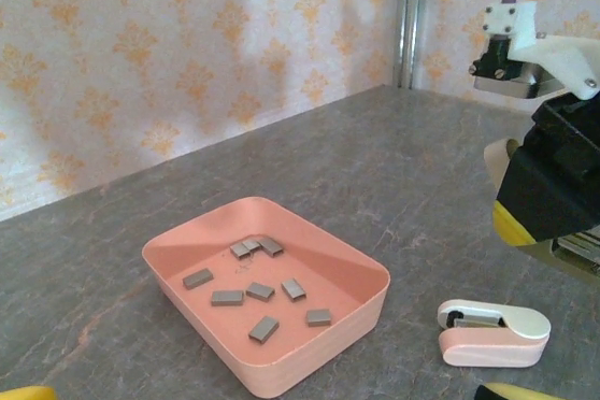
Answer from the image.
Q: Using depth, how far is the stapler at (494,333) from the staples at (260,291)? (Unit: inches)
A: 6.8
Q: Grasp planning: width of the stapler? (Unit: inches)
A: 1.7
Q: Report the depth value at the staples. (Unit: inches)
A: 14.0
